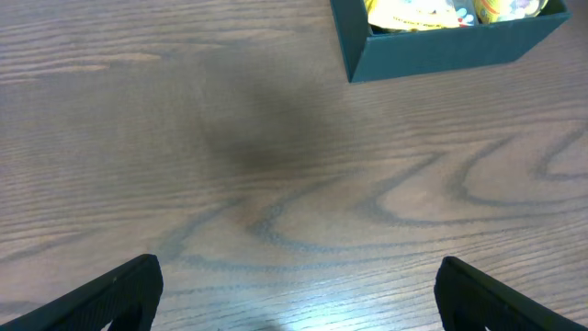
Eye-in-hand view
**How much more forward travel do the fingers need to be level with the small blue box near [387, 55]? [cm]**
23.9 cm forward.

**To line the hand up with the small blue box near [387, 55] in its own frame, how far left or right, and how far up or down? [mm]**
You'd move 89 mm to the right and 41 mm up.

